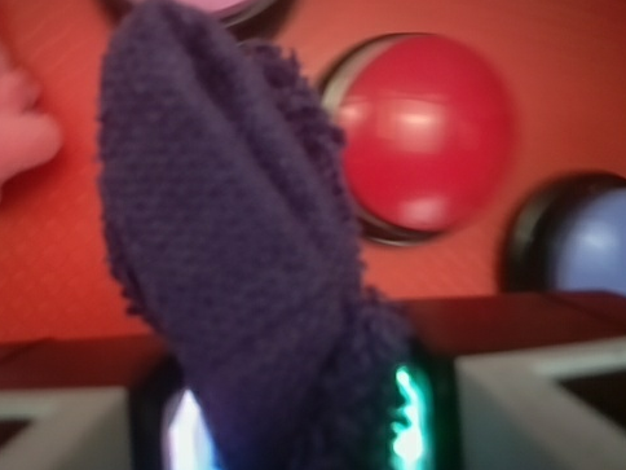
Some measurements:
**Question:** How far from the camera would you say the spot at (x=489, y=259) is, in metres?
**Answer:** 0.198m

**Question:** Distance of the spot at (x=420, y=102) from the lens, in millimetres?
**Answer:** 150mm

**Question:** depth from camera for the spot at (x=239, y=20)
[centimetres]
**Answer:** 14.6cm

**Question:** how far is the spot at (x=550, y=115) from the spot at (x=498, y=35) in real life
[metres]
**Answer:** 0.045m

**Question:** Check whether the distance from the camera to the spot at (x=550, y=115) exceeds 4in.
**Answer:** yes

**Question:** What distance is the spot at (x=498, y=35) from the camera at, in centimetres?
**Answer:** 19.0cm

